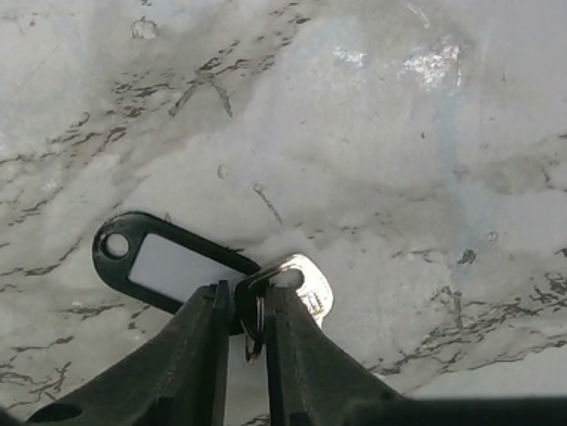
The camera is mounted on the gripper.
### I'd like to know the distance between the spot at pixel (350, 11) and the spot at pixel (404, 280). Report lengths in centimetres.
The actual distance between the spot at pixel (350, 11) and the spot at pixel (404, 280) is close to 7.1 centimetres.

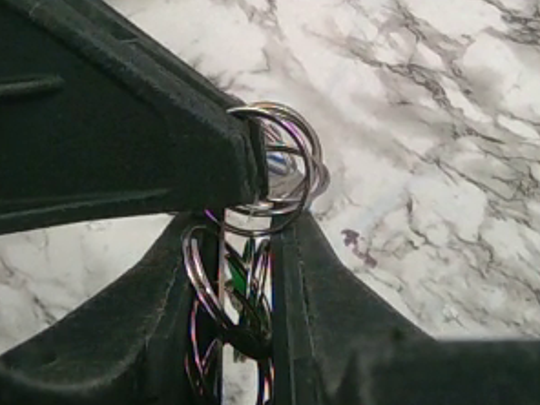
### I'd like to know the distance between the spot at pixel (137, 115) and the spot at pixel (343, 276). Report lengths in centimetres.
The actual distance between the spot at pixel (137, 115) and the spot at pixel (343, 276) is close to 4.4 centimetres.

